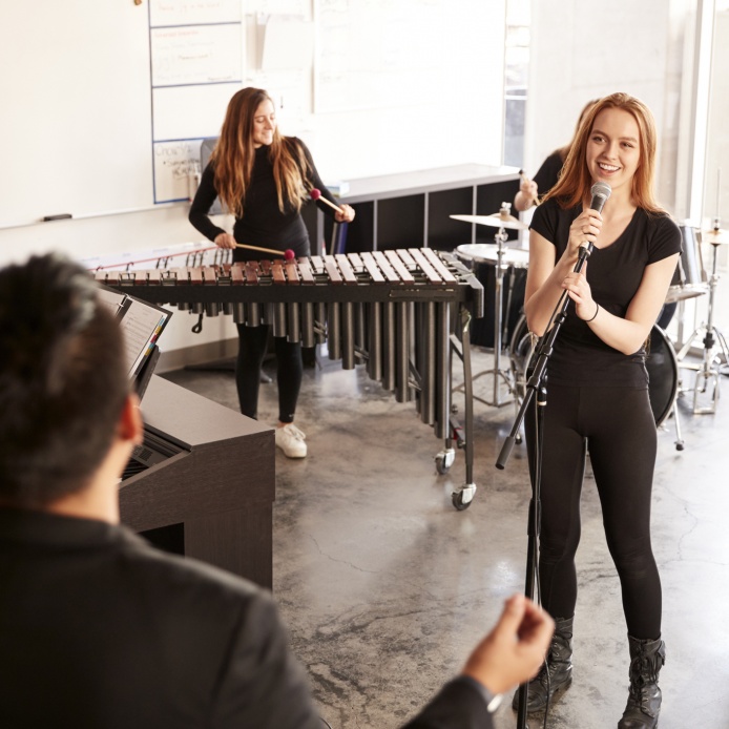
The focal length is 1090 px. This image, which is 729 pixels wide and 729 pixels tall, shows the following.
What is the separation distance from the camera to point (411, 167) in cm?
714

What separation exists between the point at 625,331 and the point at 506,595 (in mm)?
1414

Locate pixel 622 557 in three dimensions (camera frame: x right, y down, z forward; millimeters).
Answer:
(677, 506, 2859)

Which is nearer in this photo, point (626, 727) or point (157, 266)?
point (626, 727)

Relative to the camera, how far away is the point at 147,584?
1040 millimetres

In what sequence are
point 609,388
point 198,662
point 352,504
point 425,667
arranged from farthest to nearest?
point 352,504 → point 425,667 → point 609,388 → point 198,662

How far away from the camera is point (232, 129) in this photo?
16.0 feet

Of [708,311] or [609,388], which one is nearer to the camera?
[609,388]

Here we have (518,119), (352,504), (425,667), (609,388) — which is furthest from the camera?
(518,119)

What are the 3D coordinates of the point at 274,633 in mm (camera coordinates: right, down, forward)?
(-88, 264, 1066)

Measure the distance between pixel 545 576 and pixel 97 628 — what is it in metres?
2.12

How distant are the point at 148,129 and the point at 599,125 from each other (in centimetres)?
350

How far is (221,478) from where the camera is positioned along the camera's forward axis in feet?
8.86

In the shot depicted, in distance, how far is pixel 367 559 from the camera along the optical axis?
4055 millimetres

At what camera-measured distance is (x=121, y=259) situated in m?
5.76

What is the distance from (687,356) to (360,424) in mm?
2287

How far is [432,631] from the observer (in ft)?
11.6

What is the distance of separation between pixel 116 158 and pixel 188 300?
5.46 feet

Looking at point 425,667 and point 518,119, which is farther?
point 518,119

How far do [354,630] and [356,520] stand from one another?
896 millimetres

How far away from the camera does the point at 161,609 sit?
1034mm

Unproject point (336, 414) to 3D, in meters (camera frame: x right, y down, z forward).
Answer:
(-0.15, 0.26, 5.67)

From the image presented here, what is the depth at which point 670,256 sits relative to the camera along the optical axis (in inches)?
108
